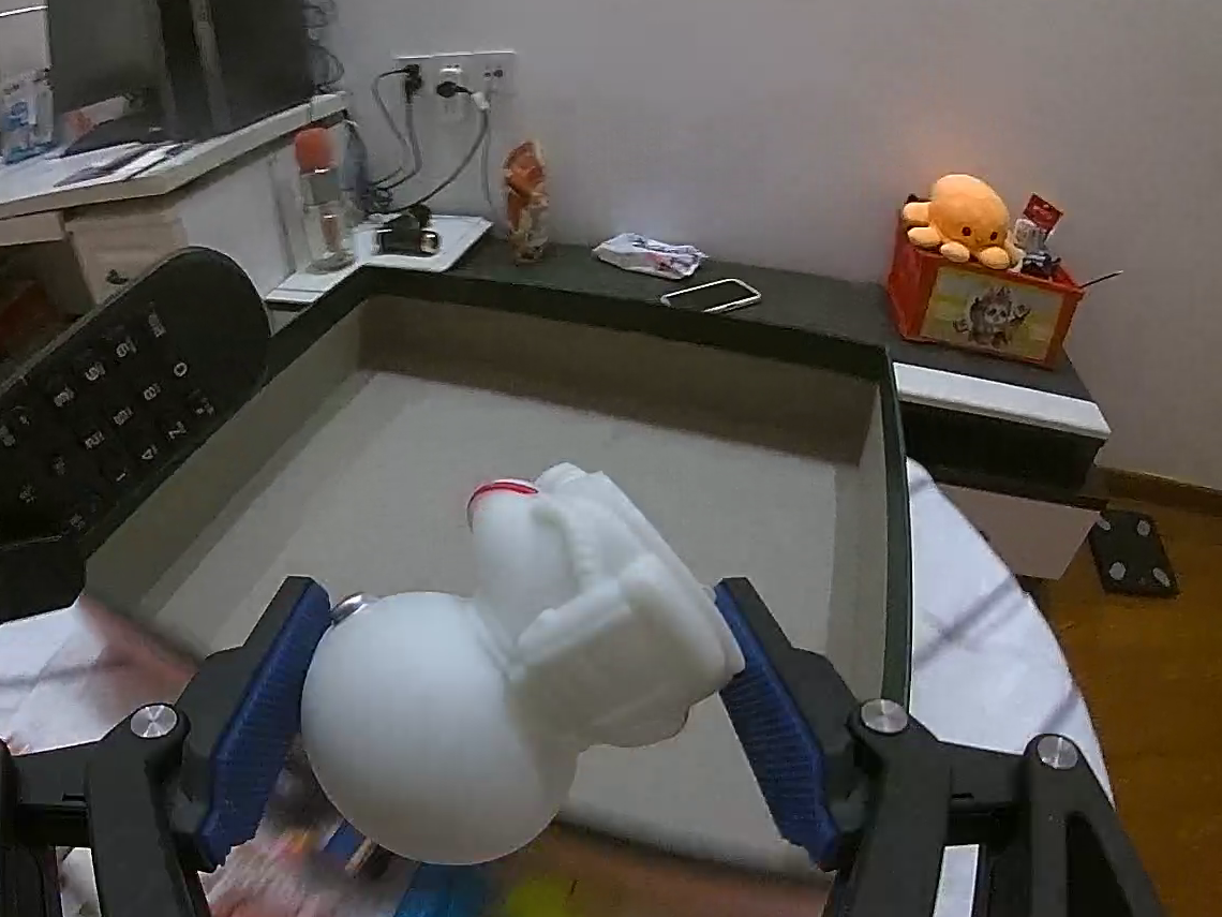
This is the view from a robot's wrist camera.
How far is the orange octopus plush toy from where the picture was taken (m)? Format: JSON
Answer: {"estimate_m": 0.811}
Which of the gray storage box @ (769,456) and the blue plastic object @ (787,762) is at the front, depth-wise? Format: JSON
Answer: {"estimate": "blue plastic object"}
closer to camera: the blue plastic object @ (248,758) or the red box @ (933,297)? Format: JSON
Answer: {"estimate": "blue plastic object"}
